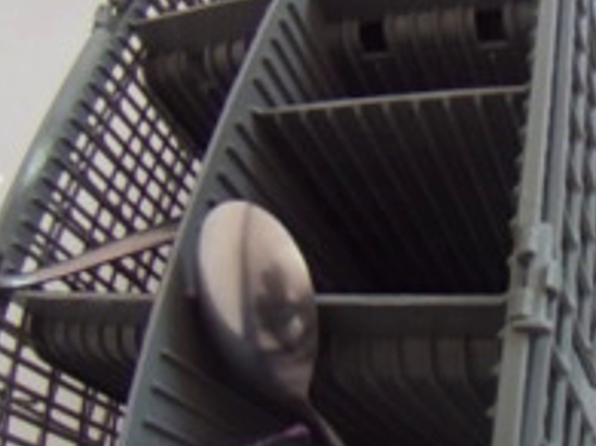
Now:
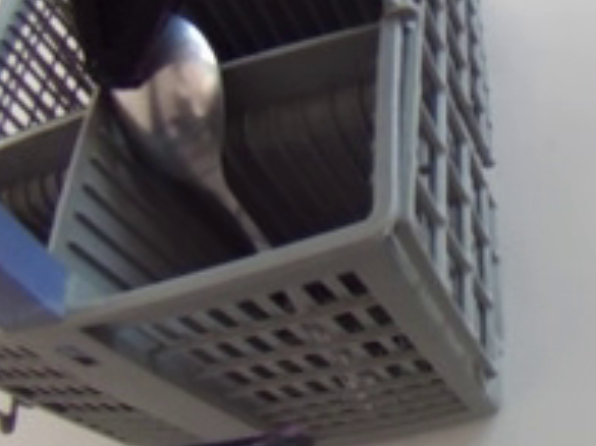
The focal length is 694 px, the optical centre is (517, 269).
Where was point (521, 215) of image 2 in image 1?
out of view
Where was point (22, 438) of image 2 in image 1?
out of view
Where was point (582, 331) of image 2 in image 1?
out of view
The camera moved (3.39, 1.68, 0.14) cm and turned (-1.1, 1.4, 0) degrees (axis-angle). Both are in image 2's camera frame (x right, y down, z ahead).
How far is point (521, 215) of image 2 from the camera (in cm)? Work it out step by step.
Match in image 1: out of view, so can't triangulate
Depth by eye ≈ 24.2 cm
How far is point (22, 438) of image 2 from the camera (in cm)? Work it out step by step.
Match in image 1: out of view, so can't triangulate
Depth by eye ≈ 23.3 cm
